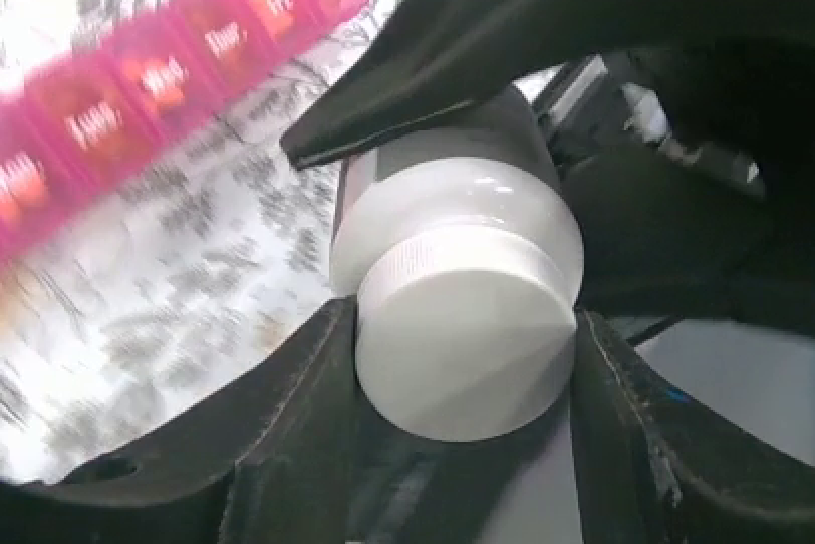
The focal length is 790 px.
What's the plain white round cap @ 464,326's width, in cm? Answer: 3.6
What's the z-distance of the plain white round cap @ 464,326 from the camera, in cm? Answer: 13.0
